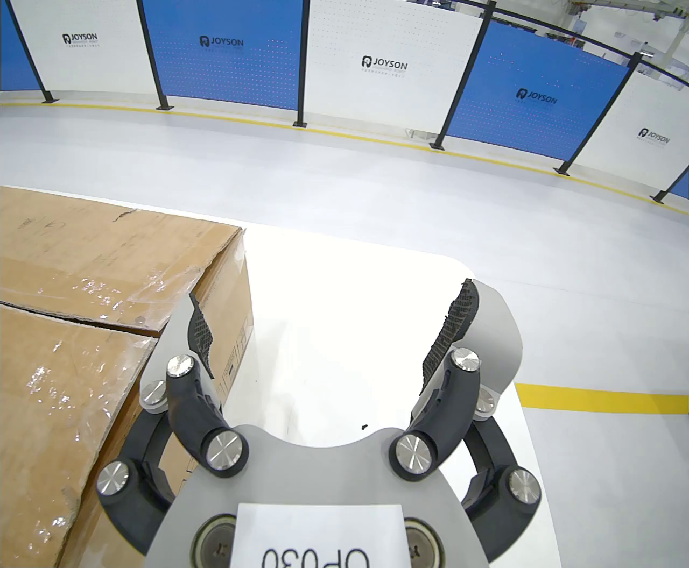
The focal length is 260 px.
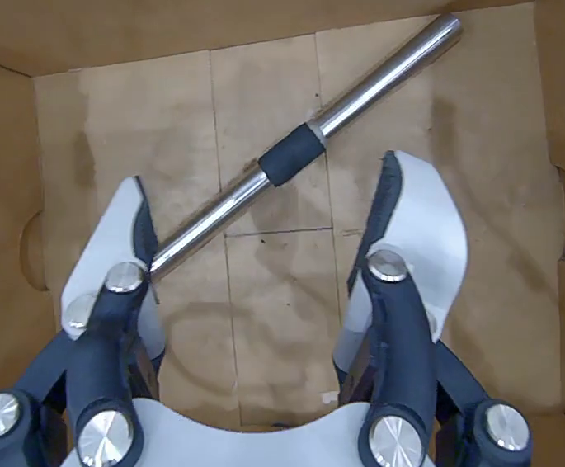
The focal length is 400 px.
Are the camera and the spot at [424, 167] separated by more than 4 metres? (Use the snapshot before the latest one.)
no
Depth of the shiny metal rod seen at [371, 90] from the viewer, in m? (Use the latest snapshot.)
It's about 0.2 metres away.
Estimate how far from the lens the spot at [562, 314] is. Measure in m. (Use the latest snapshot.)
Estimated at 0.2 metres.
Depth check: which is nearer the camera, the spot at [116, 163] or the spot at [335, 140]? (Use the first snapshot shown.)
The spot at [116, 163] is nearer the lens.
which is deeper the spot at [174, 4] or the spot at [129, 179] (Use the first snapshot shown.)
The spot at [174, 4] is more distant.
